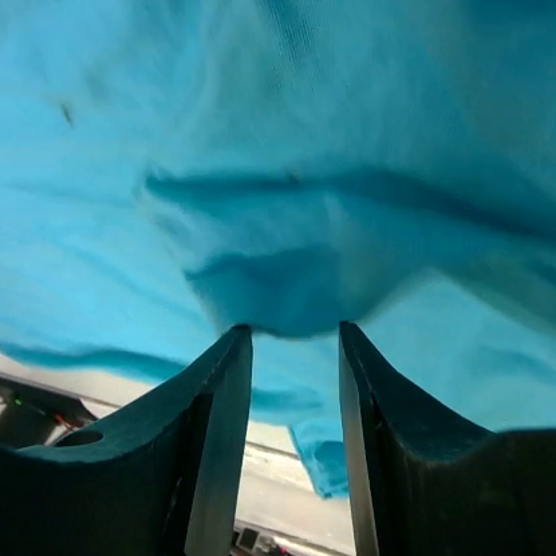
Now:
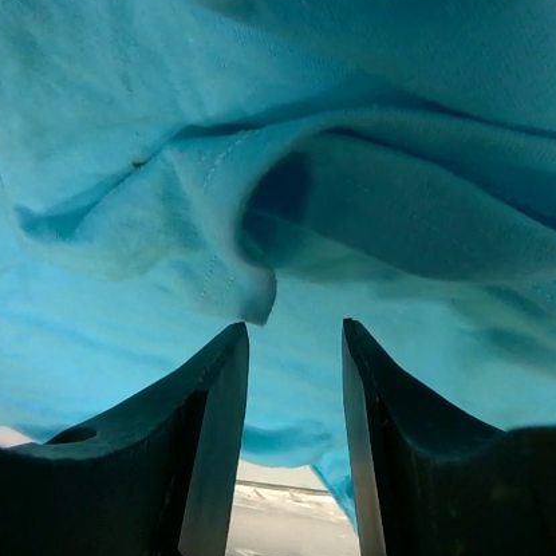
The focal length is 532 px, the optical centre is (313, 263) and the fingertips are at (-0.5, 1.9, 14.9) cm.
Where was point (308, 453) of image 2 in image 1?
[296, 416]
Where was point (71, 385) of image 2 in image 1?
[79, 315]
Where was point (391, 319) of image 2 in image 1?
[428, 322]
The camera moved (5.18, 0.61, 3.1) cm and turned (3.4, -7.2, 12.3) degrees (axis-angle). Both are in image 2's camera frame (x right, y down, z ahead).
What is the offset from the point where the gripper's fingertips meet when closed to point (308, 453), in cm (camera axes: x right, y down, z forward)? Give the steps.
Same point in image 1: (296, 416)
Lens distortion: small
With the camera's turn undone = (296, 416) rotated by (-3.4, 7.2, -12.3) degrees = (400, 445)
Parallax in x = 400 - 308 = 92 px
Pixels from centre = 400 - 313 = 87 px
Depth = (focal length * move right - pixels from centre * move ahead) / parallax = (532 * 5.18 - 87 * 3.1) / 92 = (2755.76 - 269.7) / 92 = 2486.06 / 92 = 27.0 cm
Right of the camera = (x - centre x) * depth / focal length = (308 - 313) * 27.0 / 532 = -0.3 cm
Down from the camera = (y - centre y) * depth / focal length = (453 - 263) * 27.0 / 532 = 9.6 cm
From the fingertips = (right, down, depth) - fingertips = (-0.3, 9.6, 27.0) - (-0.5, 1.9, 14.9) = (0.2, 7.7, 12.1) cm
Between the fingers? no
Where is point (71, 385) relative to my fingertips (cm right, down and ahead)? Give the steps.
Same point in image 1: (79, 315)
Lens distortion: small
With the camera's turn undone = (79, 315) rotated by (-3.4, 7.2, -12.3) degrees = (172, 384)
Parallax in x = 172 - 71 = 101 px
Pixels from centre = 172 - 313 = -141 px
Depth = (focal length * move right - pixels from centre * move ahead) / parallax = (532 * 5.18 - (-141) * 3.1) / 101 = (2755.76 - (-437.1)) / 101 = 3192.86 / 101 = 31.6 cm
Right of the camera ≈ -14.6 cm
Down from the camera ≈ 7.3 cm
From the fingertips = (right, down, depth) - fingertips = (-14.6, 7.3, 31.6) - (-0.5, 1.9, 14.9) = (-14.1, 5.4, 16.7) cm
Between the fingers? no
